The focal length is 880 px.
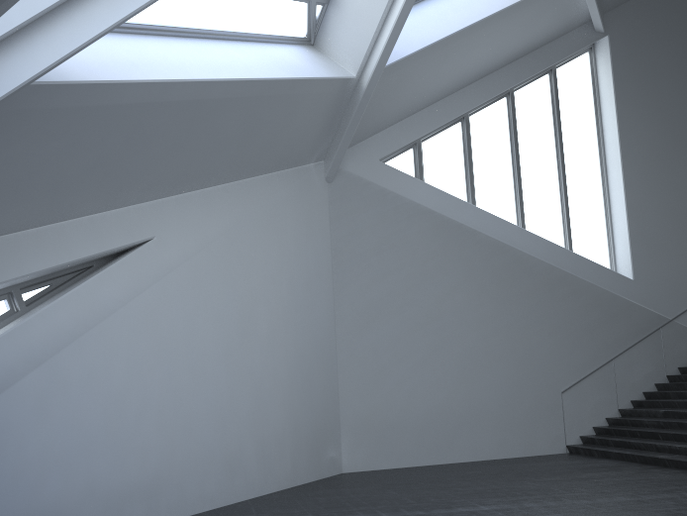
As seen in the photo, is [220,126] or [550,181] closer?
[220,126]

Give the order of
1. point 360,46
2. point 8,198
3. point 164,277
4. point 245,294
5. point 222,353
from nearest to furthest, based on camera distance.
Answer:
1. point 8,198
2. point 164,277
3. point 222,353
4. point 245,294
5. point 360,46

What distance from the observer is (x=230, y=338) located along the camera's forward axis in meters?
12.9

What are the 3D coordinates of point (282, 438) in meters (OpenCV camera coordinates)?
(-0.99, 2.93, 14.21)

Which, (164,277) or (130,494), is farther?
(164,277)

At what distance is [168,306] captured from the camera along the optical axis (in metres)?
11.5

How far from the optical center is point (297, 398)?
48.9 feet

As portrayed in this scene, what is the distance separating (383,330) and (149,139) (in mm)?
7923

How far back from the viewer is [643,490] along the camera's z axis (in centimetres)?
1204

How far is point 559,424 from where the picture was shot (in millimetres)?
18759

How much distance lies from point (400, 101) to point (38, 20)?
10898mm

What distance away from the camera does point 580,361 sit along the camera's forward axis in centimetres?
1927

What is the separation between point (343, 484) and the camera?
14.4m

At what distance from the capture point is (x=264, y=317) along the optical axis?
1407 cm

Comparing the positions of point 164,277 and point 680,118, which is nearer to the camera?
point 164,277

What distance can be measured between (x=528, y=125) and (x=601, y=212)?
275cm

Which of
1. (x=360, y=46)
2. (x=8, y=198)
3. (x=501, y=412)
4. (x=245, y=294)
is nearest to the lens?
(x=8, y=198)

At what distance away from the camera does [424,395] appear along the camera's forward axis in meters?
17.4

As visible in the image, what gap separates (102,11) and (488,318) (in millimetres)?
12372

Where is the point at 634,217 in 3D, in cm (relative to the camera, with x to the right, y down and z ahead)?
(670, -94, 2060)

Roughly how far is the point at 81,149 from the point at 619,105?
49.3 ft

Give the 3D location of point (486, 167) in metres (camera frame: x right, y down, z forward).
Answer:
(3.18, -2.01, 19.75)

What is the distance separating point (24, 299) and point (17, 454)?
2.06 meters
